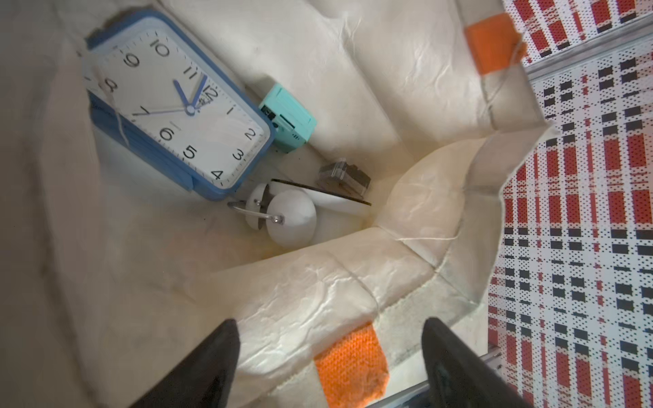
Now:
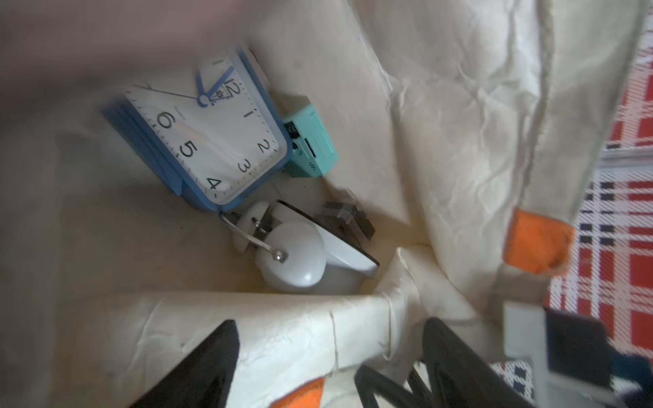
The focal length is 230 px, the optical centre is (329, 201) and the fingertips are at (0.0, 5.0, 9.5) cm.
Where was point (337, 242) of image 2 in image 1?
[326, 197]
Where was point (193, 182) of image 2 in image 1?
[201, 176]
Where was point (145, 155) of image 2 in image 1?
[159, 165]
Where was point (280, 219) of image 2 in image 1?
[274, 194]
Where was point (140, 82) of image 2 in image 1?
[138, 109]
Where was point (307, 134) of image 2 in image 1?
[282, 110]
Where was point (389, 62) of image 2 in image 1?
[326, 6]
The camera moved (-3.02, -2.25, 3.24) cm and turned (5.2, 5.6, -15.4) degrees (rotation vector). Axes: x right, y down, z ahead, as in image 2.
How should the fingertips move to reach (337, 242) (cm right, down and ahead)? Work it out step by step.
In image 1: (326, 197)
Lens distortion: small
Corrected for the turn = (326, 197) rotated by (-5.2, -5.6, 15.4) degrees = (302, 214)
Shift in x = 302 - 337 = -35 px
Pixels from centre = 302 - 329 = -27 px
Depth = (focal length · move right - pixels from centre · move ahead) / shift = (230 · (-3.02) - (-27) · 3.24) / (-35) = (-694.6 - (-87.48)) / (-35) = -607.12 / (-35) = 17.3 cm
Right of the camera ≈ 0.6 cm
Down from the camera ≈ 2.9 cm
From the fingertips = (right, down, depth) - fingertips = (0.6, 2.9, 17.3) - (0.0, 5.0, 9.5) = (0.6, -2.1, 7.8) cm
Between the fingers? no
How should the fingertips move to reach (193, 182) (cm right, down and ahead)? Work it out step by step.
In image 1: (201, 176)
Lens distortion: small
Corrected for the turn = (201, 176) rotated by (-5.2, -5.6, 15.4) degrees = (181, 158)
Shift in y = 158 - 182 = -24 px
Pixels from centre = 158 - 201 = -43 px
Depth = (focal length · move down - pixels from centre · move ahead) / shift = (230 · (-2.25) - (-43) · 3.24) / (-24) = (-517.5 - (-139.32)) / (-24) = -378.18 / (-24) = 15.8 cm
Right of the camera = (x - centre x) · depth / focal length = (193 - 329) · 15.8 / 230 = -9.3 cm
Down from the camera = (y - centre y) · depth / focal length = (182 - 201) · 15.8 / 230 = -1.3 cm
From the fingertips = (right, down, depth) - fingertips = (-9.3, -1.3, 15.8) - (0.0, 5.0, 9.5) = (-9.3, -6.3, 6.3) cm
Between the fingers? no
